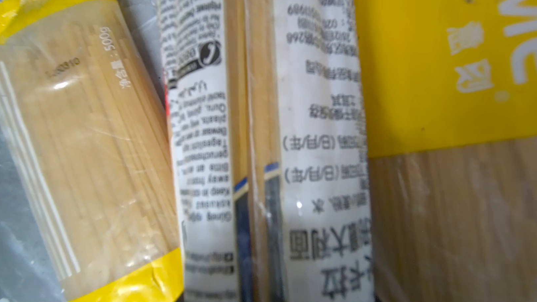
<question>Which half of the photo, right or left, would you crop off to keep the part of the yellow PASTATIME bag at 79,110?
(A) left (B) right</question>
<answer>(B) right</answer>
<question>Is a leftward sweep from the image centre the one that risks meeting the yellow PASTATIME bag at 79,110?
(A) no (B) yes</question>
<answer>(B) yes</answer>
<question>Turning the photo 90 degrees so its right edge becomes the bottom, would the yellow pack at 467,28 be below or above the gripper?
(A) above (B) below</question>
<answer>(B) below</answer>
